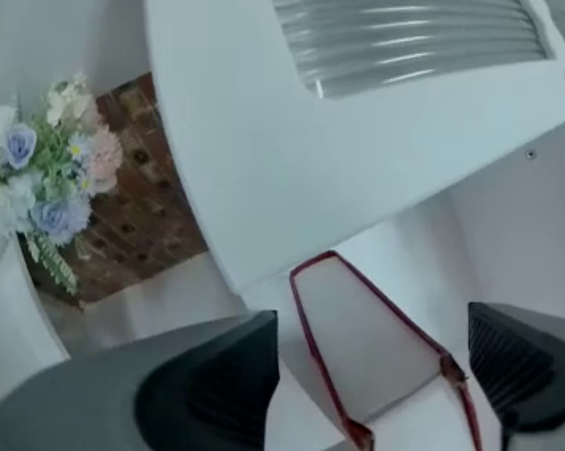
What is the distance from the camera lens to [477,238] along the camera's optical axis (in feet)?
1.08

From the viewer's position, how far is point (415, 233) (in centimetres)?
36.7

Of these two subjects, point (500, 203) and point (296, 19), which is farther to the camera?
point (500, 203)

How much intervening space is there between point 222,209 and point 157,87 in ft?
0.19

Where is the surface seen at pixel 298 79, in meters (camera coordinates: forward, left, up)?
(0.091, -0.003, 0.060)

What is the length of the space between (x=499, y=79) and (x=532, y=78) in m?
0.05

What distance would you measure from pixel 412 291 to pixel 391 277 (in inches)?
2.01

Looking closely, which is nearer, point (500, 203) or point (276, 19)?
point (276, 19)

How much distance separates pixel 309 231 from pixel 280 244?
0.01 meters

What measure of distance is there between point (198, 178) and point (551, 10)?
37.4cm

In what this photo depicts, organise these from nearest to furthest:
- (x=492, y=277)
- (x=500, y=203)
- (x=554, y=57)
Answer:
(x=554, y=57)
(x=500, y=203)
(x=492, y=277)

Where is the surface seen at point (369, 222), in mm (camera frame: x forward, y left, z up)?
(95, -36, 1)

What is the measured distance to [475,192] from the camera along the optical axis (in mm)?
288

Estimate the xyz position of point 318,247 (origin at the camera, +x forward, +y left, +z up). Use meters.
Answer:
(0.095, -0.014, -0.009)

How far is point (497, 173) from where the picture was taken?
0.23 meters

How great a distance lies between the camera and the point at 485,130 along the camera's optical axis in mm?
92

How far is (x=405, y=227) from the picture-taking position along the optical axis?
367 millimetres

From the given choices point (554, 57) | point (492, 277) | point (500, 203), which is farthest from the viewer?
point (492, 277)

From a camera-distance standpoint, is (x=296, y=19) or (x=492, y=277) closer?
(x=296, y=19)

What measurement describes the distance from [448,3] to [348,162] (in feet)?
0.48

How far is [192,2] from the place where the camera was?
0.09 meters

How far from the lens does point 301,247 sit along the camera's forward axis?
3.74 inches

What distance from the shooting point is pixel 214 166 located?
93mm
